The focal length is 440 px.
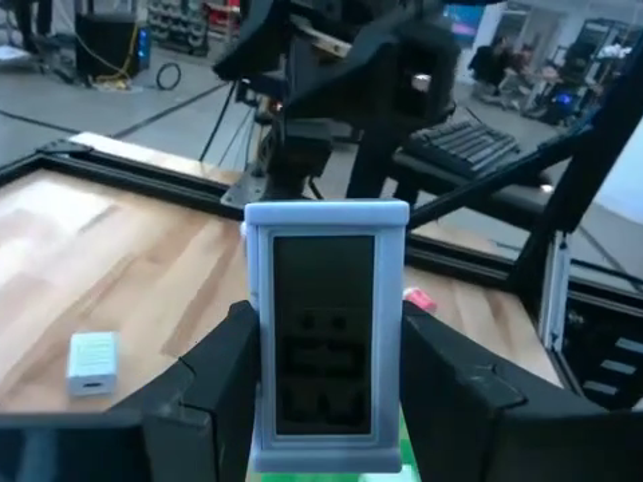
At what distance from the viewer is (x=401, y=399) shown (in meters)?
0.10

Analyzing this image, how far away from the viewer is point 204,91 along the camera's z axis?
454.8 centimetres

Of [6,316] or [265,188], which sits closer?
[6,316]

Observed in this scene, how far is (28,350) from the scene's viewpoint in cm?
34.3

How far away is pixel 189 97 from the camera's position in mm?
4283

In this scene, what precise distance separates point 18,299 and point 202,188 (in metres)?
0.32

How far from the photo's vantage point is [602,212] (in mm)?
3883

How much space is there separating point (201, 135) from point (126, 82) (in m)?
1.38

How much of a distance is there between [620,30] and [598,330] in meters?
4.99

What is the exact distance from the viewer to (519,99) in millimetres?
4884

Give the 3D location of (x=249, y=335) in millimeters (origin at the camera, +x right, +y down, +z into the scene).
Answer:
(-14, 19, 85)

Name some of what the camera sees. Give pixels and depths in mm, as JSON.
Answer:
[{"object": "white-framed block", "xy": [326, 334], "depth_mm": 96}]

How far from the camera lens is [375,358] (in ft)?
0.32

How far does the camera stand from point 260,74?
0.33 m

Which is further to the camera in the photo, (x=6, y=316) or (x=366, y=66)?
(x=6, y=316)

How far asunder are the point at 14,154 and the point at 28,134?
1.121 ft

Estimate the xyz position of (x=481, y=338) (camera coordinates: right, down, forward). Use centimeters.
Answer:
(18.6, 11.4, 52.1)

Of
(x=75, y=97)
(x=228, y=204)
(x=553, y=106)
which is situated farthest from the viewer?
(x=553, y=106)
